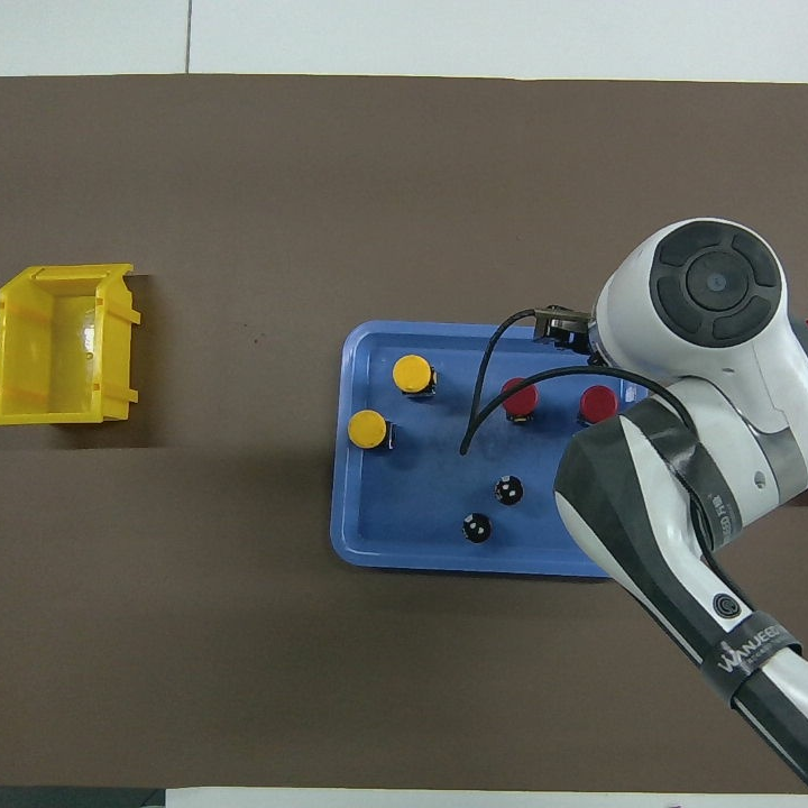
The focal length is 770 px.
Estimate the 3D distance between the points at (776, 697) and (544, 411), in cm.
51.1
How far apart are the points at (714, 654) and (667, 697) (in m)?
0.474
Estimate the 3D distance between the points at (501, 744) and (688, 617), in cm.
49.5
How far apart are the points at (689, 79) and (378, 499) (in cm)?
60.6
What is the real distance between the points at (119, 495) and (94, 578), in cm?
9.3
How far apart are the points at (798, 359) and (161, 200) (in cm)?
74.9
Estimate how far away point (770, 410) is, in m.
0.425
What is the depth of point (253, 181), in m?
0.888
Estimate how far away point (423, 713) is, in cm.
81.7
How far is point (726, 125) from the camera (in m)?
0.892
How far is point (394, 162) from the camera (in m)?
0.891
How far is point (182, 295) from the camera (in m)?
0.873
